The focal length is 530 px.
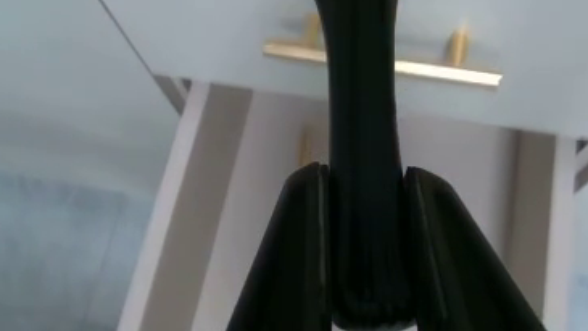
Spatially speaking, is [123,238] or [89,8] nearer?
[89,8]

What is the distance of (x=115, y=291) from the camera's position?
103.0 cm

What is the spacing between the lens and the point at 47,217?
1096 millimetres

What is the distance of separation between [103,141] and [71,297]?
1.573 ft

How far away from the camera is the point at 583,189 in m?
0.560

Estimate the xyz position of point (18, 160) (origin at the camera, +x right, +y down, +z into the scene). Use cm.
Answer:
(-46.2, -0.7, 91.7)

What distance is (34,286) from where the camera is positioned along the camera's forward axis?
41.50 inches

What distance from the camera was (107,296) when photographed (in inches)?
40.54

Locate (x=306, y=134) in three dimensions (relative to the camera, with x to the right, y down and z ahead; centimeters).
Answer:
(1.7, -3.7, 64.6)

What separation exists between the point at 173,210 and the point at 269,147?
0.635ft

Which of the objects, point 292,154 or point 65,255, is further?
point 65,255

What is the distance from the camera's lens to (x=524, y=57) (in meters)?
0.363

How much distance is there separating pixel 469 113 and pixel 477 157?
181 mm

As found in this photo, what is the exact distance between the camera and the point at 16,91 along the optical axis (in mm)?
602

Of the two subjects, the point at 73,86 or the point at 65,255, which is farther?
the point at 65,255

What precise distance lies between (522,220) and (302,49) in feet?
0.993

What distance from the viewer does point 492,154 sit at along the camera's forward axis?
616 millimetres

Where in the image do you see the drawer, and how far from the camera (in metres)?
[218, 231], 0.601 metres
